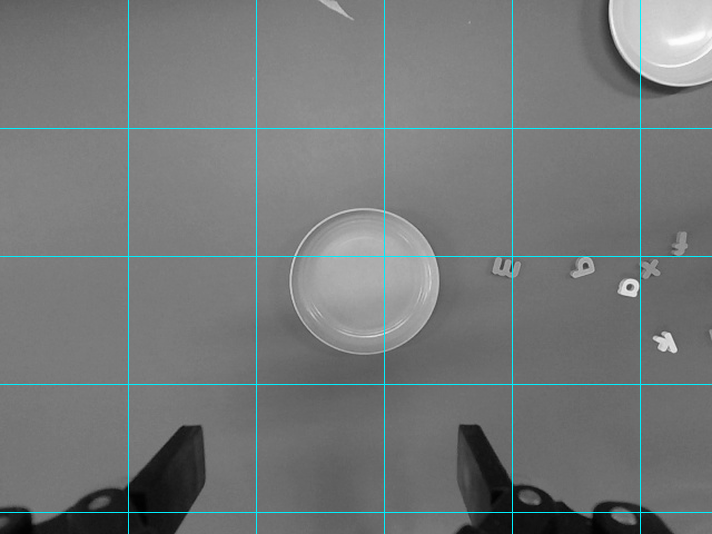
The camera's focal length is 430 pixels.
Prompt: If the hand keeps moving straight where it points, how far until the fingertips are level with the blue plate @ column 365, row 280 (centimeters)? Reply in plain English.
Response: Something like 42.5 cm.

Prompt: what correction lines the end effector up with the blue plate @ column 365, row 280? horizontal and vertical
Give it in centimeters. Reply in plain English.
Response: Move 1.8 cm right and 1.3 cm up to align with the blue plate @ column 365, row 280.

